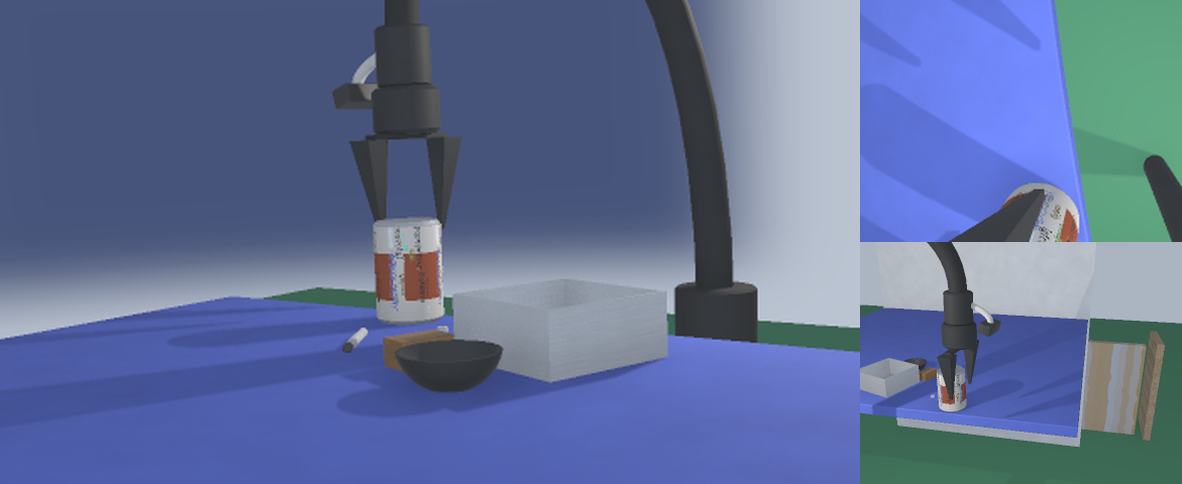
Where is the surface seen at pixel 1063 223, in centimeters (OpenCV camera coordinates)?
(3.0, 7.7, 20.5)

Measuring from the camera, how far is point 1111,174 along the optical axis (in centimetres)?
104.1

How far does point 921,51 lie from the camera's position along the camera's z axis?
0.271 meters

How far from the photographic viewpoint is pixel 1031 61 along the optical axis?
242 mm

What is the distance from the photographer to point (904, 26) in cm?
27.2

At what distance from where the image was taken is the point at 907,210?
312 mm

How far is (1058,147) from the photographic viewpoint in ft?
0.814

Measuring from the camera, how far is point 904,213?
1.033 ft

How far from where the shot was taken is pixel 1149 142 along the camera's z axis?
0.979 m

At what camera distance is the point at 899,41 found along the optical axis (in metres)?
0.276

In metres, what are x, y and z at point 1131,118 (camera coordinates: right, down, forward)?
(0.399, -0.012, 0.985)

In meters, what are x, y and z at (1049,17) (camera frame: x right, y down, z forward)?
(0.020, -0.087, 0.232)
